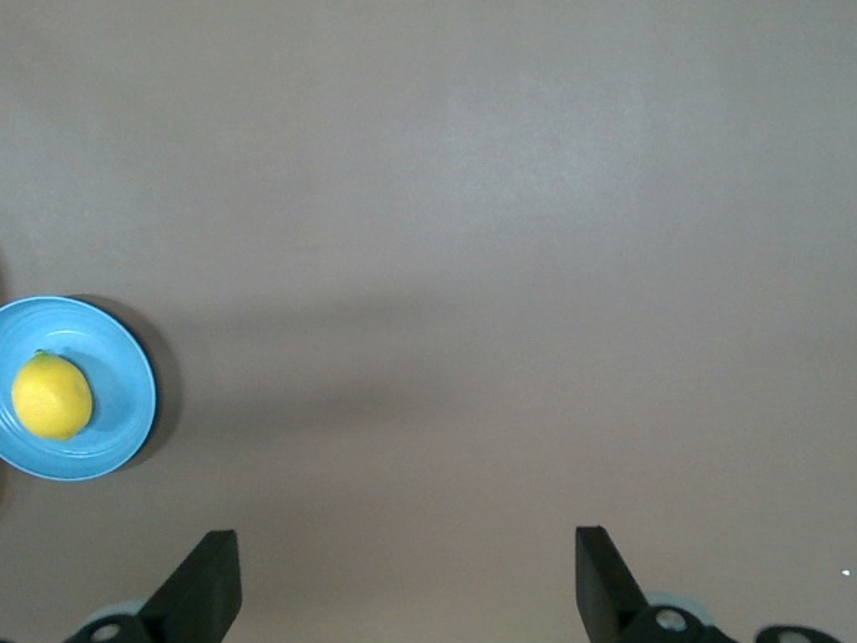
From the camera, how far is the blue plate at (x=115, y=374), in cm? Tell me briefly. The blue plate at (x=115, y=374) appears at a camera distance of 59.7 centimetres.
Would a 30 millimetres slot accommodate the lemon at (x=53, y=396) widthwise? no
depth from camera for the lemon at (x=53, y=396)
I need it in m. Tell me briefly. The z-distance from the camera to the lemon at (x=53, y=396) is 0.551 metres.
